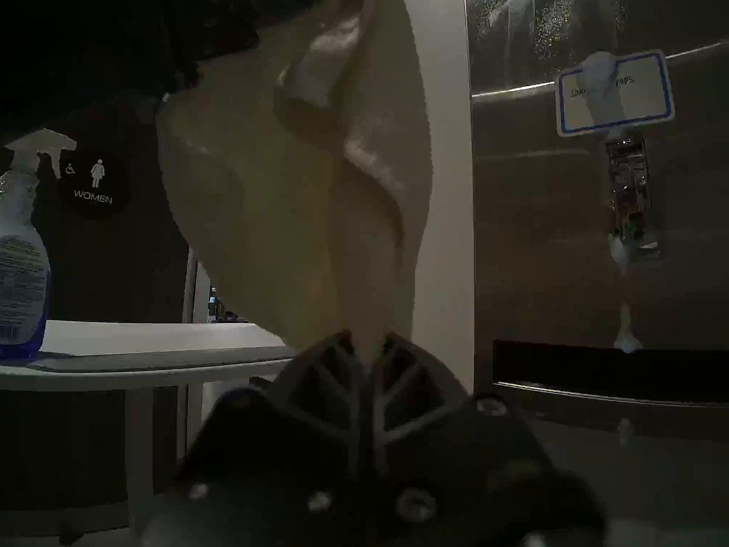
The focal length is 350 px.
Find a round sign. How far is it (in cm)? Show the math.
Position in the image: (94, 176)
Edge pixels: (60, 180), (128, 185)
Size in the image = sqrt((128 - 60)**2 + (185 - 180)**2) = 68 px
Real size ~ 28.1 cm
Depth = focal length * real size / size in the image = 350 * 28.1 / 68 = 144.6 cm
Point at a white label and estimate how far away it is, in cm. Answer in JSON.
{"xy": [639, 98], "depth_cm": 22.4}
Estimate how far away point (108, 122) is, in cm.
141.0
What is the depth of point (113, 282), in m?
1.39
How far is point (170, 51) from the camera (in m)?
0.10
